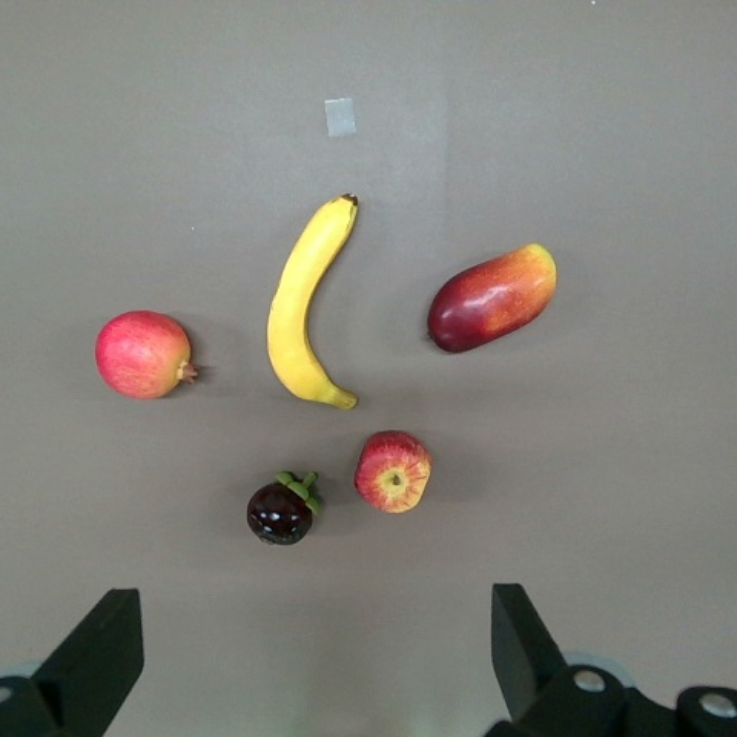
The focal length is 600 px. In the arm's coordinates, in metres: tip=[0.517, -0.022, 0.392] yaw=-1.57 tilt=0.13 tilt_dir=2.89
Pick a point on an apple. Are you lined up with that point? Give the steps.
Apple: pixel (395, 461)
Spot straight below the gripper: (361, 349)
Gap right in the picture ~ 0.030 m
Gap up in the picture ~ -0.086 m
Picture right, in the arm's axes = (cos(yaw), sin(yaw)) = (cos(-1.57), sin(-1.57)) = (0.001, -1.000)
Picture up, in the arm's axes = (-sin(yaw), cos(yaw)) = (1.000, 0.001)
Move = gap right * picture right + gap up * picture up = 0.030 * (0.001, -1.000) + (-0.086) * (1.000, 0.001) = (-0.086, -0.030) m
Target = tip + move = (0.517, -0.022) + (-0.086, -0.030) = (0.431, -0.052) m
Length of the move = sqrt((-0.086)**2 + (-0.030)**2) = 0.091 m
Lined up (within 0.02 m)? 0.091 >= 0.02, so no
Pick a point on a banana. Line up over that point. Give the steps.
Banana: pixel (297, 367)
Spot straight below the gripper: (361, 349)
Gap right in the picture ~ -0.056 m
Gap up in the picture ~ -0.009 m
Picture right, in the arm's axes = (cos(yaw), sin(yaw)) = (cos(-1.57), sin(-1.57)) = (0.001, -1.000)
Picture up, in the arm's axes = (-sin(yaw), cos(yaw)) = (1.000, 0.001)
Move = gap right * picture right + gap up * picture up = -0.056 * (0.001, -1.000) + (-0.009) * (1.000, 0.001) = (-0.009, 0.056) m
Target = tip + move = (0.517, -0.022) + (-0.009, 0.056) = (0.508, 0.034) m
Length of the move = sqrt((-0.009)**2 + 0.056**2) = 0.057 m
Lined up to begin with (within 0.02 m)? 0.057 >= 0.02, so no
